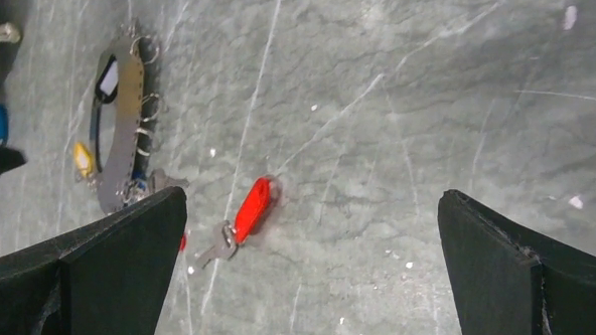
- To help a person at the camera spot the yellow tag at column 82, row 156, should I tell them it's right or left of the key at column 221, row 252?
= left
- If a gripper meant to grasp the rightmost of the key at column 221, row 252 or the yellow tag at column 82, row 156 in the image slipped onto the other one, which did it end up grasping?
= the yellow tag
